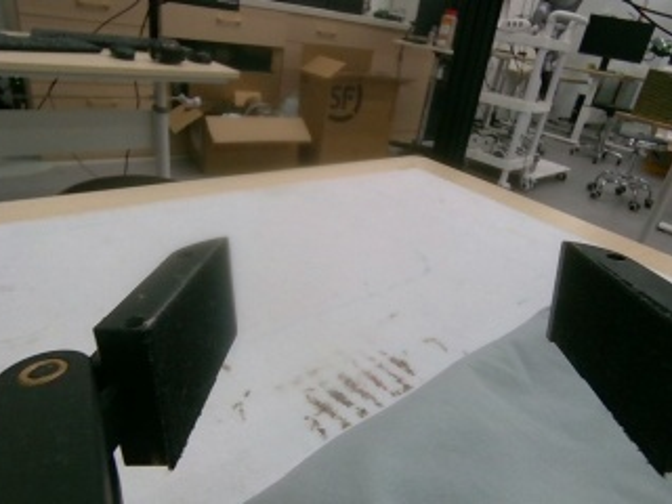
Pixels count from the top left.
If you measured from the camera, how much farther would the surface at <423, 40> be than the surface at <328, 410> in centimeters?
About 251 cm.
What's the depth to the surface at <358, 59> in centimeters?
About 290 cm.
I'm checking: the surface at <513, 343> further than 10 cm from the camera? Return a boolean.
True
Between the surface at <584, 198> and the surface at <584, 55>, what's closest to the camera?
The surface at <584, 198>.
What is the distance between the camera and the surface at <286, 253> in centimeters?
About 35 cm.
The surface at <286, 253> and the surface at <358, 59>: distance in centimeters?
About 284 cm.
